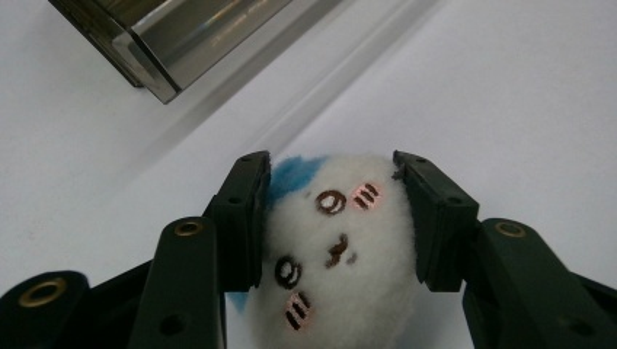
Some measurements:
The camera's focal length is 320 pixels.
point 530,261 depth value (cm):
6.0
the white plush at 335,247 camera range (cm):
8.5
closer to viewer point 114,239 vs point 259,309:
point 259,309
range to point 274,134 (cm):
14.4
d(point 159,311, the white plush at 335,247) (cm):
4.7
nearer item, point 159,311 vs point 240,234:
point 159,311
